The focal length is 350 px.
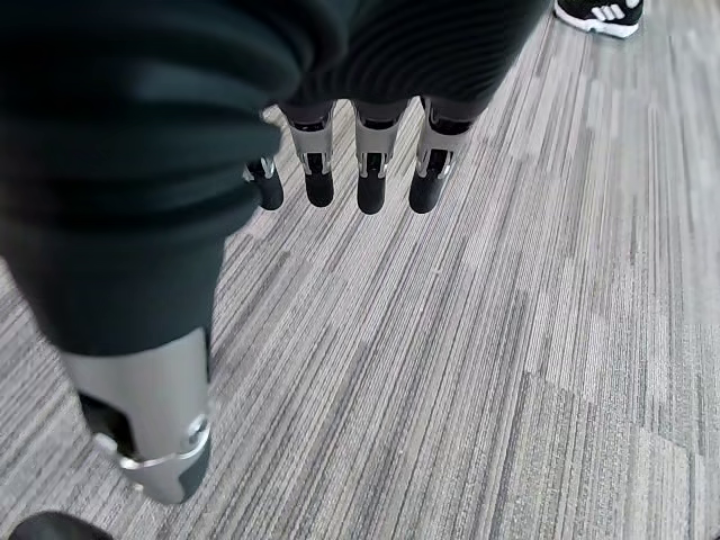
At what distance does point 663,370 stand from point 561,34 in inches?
36.96

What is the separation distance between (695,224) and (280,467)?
2.989 feet

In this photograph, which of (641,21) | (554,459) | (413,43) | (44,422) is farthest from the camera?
(641,21)

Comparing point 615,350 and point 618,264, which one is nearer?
point 615,350

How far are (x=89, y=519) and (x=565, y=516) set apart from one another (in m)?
0.549

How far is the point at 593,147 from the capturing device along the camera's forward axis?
30.57 inches

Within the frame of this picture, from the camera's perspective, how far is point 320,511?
0.409m

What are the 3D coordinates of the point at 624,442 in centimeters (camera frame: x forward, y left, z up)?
(49.2, -39.4, -21.6)

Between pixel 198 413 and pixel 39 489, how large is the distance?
18.51 inches

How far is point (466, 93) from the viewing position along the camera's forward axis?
0.334 ft

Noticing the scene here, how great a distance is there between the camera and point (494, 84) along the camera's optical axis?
0.106 m

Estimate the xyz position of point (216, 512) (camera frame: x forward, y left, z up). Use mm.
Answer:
(395, 140, -249)

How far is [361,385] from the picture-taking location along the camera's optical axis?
480 mm

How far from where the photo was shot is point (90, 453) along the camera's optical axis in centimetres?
39.8

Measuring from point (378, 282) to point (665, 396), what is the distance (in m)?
0.465

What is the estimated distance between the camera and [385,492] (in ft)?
1.400

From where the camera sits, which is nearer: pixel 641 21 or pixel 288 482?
pixel 288 482

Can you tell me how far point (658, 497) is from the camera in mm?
464

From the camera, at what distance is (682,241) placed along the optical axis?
2.250 ft

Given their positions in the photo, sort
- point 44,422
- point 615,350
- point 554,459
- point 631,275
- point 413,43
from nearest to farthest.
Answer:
point 413,43 < point 44,422 < point 554,459 < point 615,350 < point 631,275

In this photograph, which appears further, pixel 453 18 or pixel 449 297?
pixel 449 297

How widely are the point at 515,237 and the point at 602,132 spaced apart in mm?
423

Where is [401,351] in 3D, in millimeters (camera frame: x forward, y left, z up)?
(508, -84, -92)
